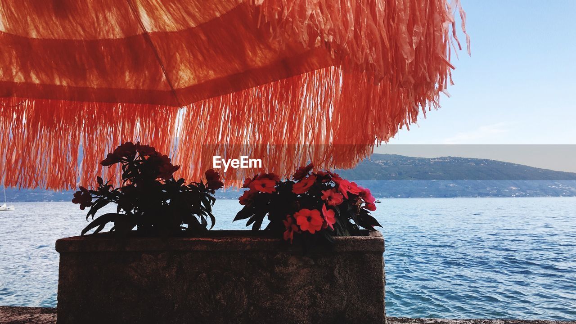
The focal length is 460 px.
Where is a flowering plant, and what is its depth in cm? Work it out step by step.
Position in the image: (149, 195)
Endpoints: (76, 191), (215, 200)
Size in pixels = sqrt((215 - 76)^2 + (200 - 191)^2) = 139 px
True size ≈ 35.9 cm
Distance from the camera = focal length * true size / size in pixels = 460 * 35.9 / 139 = 118.8 cm
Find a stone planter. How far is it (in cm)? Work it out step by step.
Position in the image: (219, 279)
Endpoints: (60, 279), (383, 281)
Size in pixels = sqrt((383 - 60)^2 + (281 - 279)^2) = 323 px
True size ≈ 74.8 cm
Distance from the camera = focal length * true size / size in pixels = 460 * 74.8 / 323 = 106.5 cm
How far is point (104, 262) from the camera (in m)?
1.069
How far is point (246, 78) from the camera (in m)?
1.378
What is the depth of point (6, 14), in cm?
126.5
